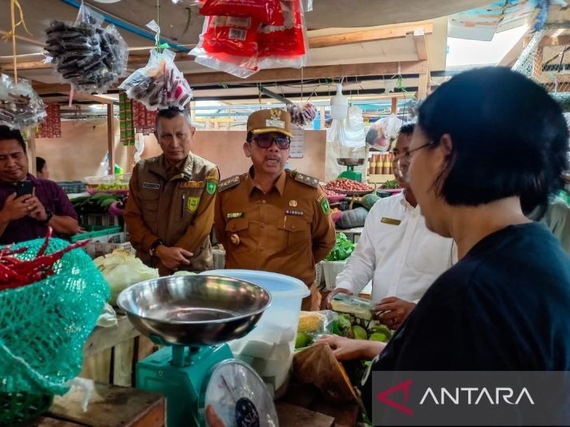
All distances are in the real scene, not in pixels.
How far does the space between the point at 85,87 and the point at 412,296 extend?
2229 mm

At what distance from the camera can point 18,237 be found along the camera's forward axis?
2504 millimetres

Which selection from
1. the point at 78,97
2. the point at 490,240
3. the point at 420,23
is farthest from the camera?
the point at 78,97

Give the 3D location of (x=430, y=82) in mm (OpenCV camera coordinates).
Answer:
(2066, -1853, 5882)

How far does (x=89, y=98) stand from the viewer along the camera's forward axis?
7.31m

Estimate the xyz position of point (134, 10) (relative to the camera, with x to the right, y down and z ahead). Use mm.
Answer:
(-1010, -1364, 2724)

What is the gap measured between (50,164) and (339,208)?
8784mm

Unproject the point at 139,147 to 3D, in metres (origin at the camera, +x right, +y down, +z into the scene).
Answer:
(-3.45, -1.57, 9.61)

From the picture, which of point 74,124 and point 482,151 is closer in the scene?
point 482,151

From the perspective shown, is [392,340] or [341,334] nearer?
[392,340]

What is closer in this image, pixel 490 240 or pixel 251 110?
pixel 490 240

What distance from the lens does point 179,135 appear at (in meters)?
2.84

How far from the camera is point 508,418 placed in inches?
29.0

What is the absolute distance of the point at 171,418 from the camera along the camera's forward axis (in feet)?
3.34

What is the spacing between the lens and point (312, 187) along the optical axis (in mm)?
2775

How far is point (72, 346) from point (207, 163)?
2338 millimetres

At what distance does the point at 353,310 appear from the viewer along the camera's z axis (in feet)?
5.70

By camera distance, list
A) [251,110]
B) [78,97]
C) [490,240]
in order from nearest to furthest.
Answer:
[490,240], [78,97], [251,110]

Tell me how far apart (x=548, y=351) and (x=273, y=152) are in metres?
2.02

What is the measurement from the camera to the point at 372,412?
40.2 inches

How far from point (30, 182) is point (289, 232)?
5.45 feet

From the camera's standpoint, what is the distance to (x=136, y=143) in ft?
31.7

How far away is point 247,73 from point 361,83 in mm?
4818
